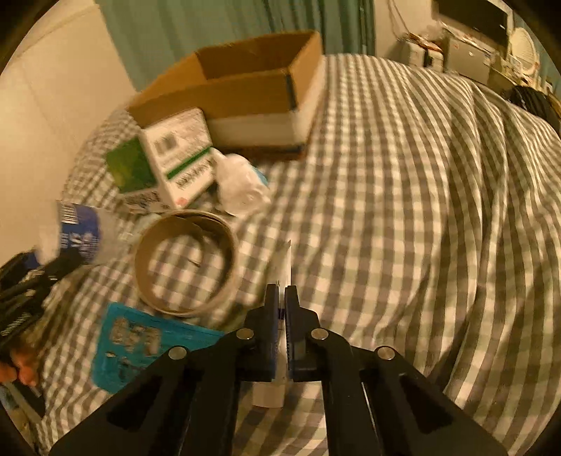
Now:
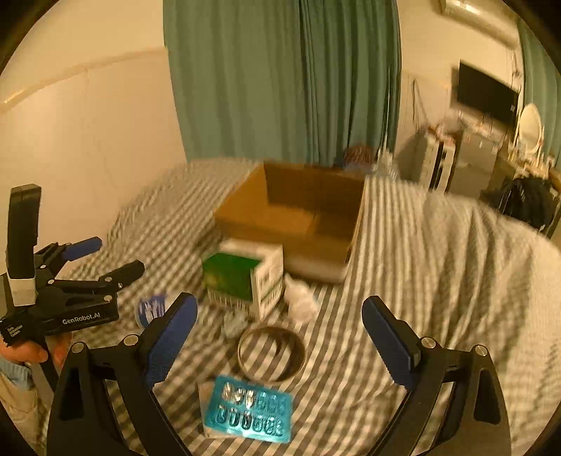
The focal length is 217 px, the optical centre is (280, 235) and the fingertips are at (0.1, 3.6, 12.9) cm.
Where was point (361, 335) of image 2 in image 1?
[341, 221]
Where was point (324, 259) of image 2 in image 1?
[261, 112]
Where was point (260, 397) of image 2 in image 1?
[166, 338]
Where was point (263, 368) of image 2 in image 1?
[181, 289]
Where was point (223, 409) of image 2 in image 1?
[113, 359]
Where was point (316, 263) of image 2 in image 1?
[253, 117]
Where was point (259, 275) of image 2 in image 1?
[153, 136]
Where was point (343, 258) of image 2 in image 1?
[284, 97]
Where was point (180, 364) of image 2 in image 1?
[88, 301]
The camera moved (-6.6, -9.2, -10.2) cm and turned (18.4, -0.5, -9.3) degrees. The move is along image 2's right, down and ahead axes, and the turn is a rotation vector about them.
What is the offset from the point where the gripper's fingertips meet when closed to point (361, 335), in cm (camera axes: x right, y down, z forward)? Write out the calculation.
In image 1: (341, 221)
Lens distortion: too large to triangulate
Estimated depth ≈ 27.8 cm
Right of the camera ≈ 11.9 cm
Down from the camera ≈ 14.7 cm
From the fingertips = (right, down, depth) - fingertips = (11.9, 14.7, 27.8) - (0.1, 3.6, 12.9) = (11.8, 11.1, 14.9) cm
Is that point where the fingertips would close? no
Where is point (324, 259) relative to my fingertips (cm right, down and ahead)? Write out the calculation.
In image 1: (261, 112)
Lens distortion: too large to triangulate
Estimated depth ≈ 30.6 cm
Right of the camera ≈ 6.4 cm
Down from the camera ≈ 3.4 cm
From the fingertips = (right, down, depth) - fingertips = (6.4, 3.4, 30.6) - (0.1, 3.6, 12.9) = (6.3, -0.2, 17.7) cm
Is that point where the fingertips would close? no
